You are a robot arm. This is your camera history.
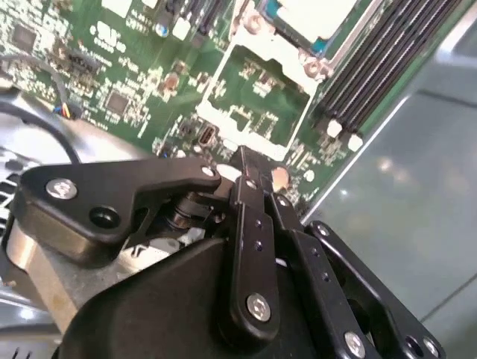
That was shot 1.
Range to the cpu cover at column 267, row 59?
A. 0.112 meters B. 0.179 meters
B
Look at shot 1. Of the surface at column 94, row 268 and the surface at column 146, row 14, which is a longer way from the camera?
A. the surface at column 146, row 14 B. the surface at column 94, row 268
A
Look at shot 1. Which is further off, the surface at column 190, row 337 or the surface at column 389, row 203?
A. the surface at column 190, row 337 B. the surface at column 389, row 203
B
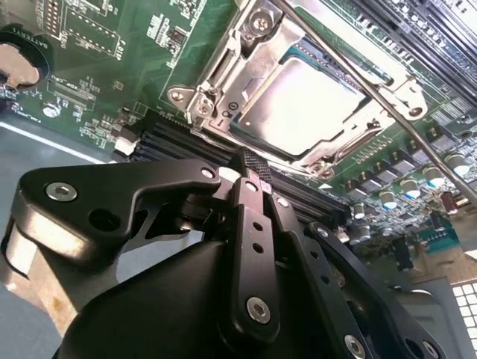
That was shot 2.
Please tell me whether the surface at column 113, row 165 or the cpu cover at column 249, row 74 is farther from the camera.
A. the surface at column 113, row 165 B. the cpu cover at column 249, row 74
B
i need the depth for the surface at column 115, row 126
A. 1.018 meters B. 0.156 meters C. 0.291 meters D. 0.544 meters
B
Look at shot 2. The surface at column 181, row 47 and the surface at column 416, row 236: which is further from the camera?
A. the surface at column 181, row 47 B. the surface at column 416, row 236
B
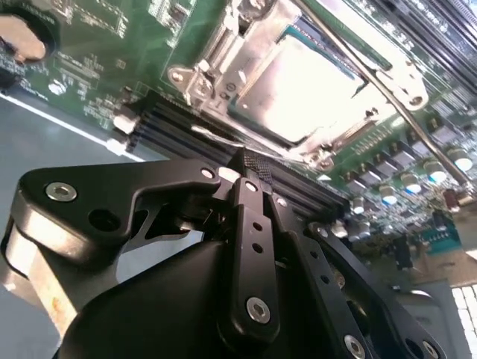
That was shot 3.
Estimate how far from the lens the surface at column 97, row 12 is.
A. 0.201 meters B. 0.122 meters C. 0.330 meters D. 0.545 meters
B
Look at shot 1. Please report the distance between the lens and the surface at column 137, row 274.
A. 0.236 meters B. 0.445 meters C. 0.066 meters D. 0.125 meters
C
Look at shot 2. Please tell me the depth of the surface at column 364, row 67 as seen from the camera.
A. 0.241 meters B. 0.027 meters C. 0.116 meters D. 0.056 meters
C
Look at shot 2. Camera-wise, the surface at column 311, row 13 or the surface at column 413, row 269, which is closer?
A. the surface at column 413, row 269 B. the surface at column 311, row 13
B
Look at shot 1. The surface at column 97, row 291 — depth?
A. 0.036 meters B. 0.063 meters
B
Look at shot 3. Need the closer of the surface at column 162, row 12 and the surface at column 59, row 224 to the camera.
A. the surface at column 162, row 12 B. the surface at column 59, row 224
B
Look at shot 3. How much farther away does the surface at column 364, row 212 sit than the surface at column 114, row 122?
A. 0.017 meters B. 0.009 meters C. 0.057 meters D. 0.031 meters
C
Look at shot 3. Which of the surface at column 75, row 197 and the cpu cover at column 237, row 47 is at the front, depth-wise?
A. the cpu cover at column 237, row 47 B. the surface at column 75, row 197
B
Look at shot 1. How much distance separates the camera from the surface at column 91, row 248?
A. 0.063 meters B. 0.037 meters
A
